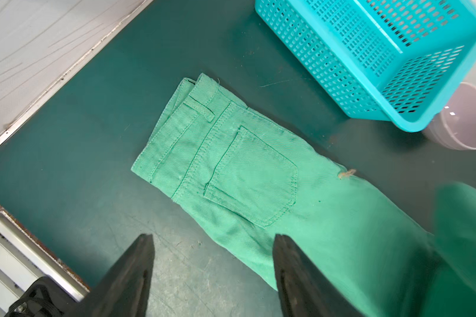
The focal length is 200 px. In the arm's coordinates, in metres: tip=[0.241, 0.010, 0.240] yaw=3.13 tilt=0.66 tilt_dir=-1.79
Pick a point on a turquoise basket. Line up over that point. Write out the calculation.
Turquoise basket: at (316, 64)
Where the gripper would land: (194, 198)
Gap right in the image ≈ 0.202 m
Gap up in the image ≈ 0.203 m
Image right, in the arm's axes = (cos(yaw), sin(yaw)) = (cos(3.13), sin(3.13)) = (-1.000, 0.012)
Image up, in the arm's axes = (-sin(yaw), cos(yaw)) = (-0.012, -1.000)
Move = gap right * image right + gap up * image up = 0.202 * (-1.000, 0.012) + 0.203 * (-0.012, -1.000) = (-0.204, -0.201) m
Target = tip + move = (0.241, 0.010) + (-0.204, -0.201) = (0.037, -0.191) m
Distance to move = sqrt((-0.204)^2 + (-0.201)^2) = 0.286 m
Already lined up (within 0.02 m)? 0.286 >= 0.02, so no
